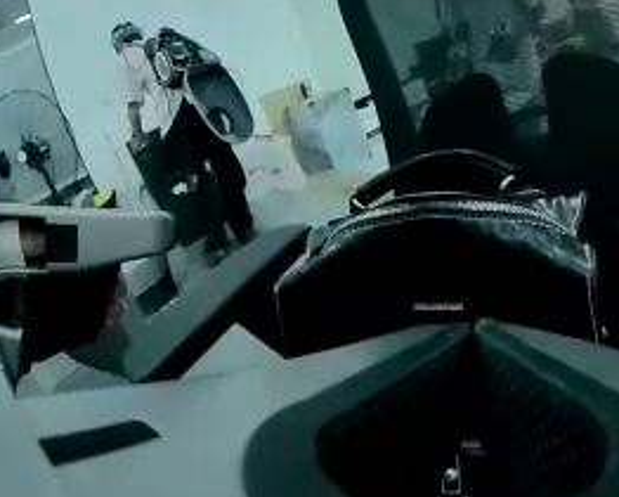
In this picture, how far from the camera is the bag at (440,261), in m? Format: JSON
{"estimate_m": 0.221}

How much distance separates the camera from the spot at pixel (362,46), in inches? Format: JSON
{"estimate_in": 19.0}

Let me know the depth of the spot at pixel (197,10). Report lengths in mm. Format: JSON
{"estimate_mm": 2838}

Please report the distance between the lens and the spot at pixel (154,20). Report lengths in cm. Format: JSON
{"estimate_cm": 276.1}

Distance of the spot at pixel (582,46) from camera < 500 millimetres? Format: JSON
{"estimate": true}

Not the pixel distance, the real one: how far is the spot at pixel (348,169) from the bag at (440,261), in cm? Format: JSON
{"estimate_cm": 324.0}

